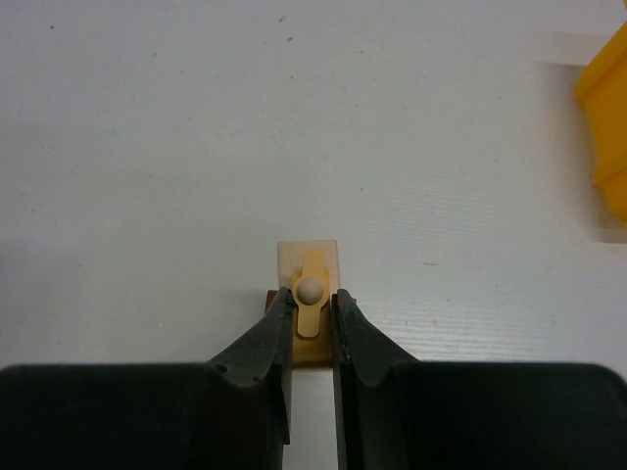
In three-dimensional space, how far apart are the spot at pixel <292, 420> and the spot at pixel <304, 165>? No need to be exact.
Close to 19 centimeters.
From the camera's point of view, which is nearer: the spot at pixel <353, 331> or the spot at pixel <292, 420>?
The spot at pixel <353, 331> is closest.
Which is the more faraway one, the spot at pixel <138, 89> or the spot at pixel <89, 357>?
The spot at pixel <138, 89> is more distant.
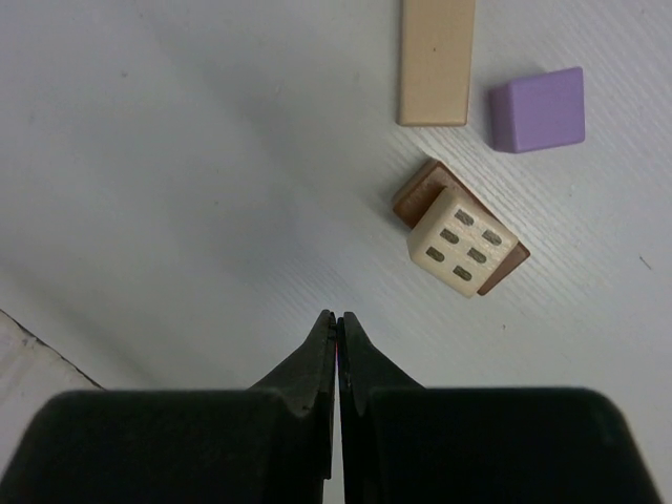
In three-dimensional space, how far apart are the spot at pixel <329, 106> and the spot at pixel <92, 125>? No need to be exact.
Close to 12 centimeters.
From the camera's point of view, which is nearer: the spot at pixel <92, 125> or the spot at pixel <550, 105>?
The spot at pixel <550, 105> is closest.
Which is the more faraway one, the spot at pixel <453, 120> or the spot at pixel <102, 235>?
The spot at pixel <102, 235> is more distant.
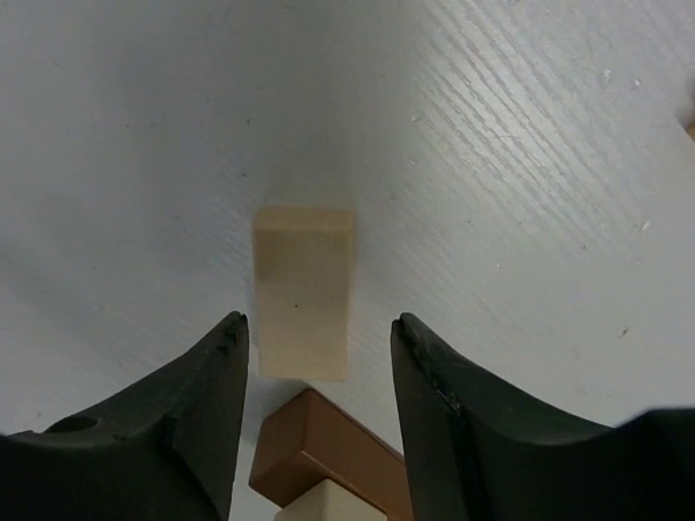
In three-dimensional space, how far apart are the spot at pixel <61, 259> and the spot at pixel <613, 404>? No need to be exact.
Close to 21 centimeters.
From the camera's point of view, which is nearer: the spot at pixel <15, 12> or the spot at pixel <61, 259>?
The spot at pixel <15, 12> is closest.
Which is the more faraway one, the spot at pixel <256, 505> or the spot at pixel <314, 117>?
The spot at pixel <256, 505> is more distant.
